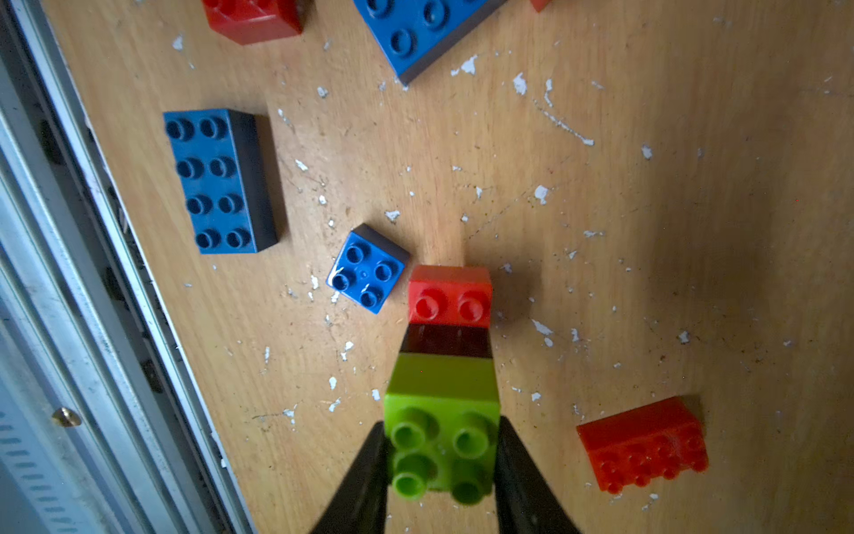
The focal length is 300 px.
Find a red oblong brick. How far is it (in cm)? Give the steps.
Position in the image: (642, 444)
Opposite edges: (590, 460), (703, 430)
Size in pixels = √((703 - 590)² + (460 - 430)²) = 117 px
Actual size ≈ 6.4 cm
Distance from the camera = focal length × actual size / size in pixels = 300 × 6.4 / 117 = 16.4 cm
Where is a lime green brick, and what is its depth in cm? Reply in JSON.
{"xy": [442, 384], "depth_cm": 8.4}
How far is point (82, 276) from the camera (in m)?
0.185
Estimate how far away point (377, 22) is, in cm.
11.8
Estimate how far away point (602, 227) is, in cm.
15.6
